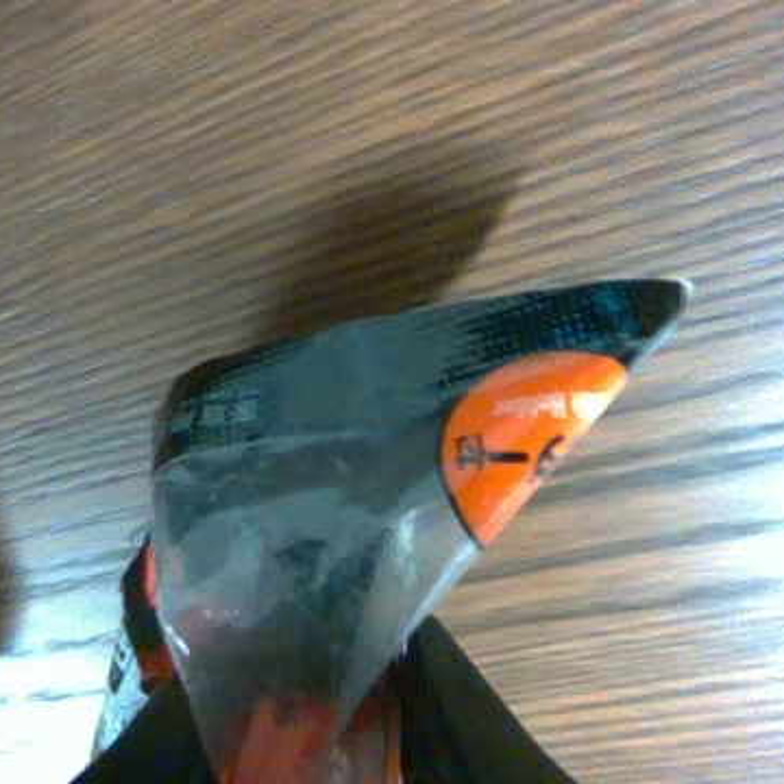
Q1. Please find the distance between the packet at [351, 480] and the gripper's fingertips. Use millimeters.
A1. 38 millimeters

